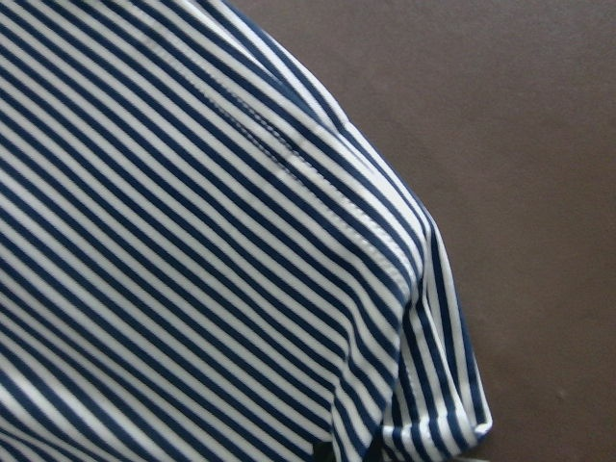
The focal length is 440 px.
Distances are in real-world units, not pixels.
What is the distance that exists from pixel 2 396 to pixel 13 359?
0.012 m

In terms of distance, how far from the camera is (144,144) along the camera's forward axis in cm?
16.0

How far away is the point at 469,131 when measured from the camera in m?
0.165

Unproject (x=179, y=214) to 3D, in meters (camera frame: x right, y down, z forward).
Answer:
(-0.046, -0.005, 0.157)

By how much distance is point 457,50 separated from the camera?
0.553ft

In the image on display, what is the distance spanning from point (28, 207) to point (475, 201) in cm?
16.0

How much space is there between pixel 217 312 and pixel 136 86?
8.7 centimetres

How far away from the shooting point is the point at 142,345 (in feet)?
0.503

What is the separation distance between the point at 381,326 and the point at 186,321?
2.62 inches

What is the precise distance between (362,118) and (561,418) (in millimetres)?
127

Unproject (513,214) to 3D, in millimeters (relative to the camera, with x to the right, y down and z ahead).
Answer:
(74, -6, 161)

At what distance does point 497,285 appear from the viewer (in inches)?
6.23

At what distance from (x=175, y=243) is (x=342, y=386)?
0.247 feet

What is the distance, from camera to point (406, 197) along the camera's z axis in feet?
0.510

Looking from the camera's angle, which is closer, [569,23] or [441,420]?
[441,420]

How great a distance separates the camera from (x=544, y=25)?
0.169m

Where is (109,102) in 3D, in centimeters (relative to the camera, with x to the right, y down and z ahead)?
(-7.3, -4.6, 16.2)

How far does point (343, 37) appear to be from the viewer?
170 mm

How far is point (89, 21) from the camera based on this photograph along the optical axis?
16.4 centimetres
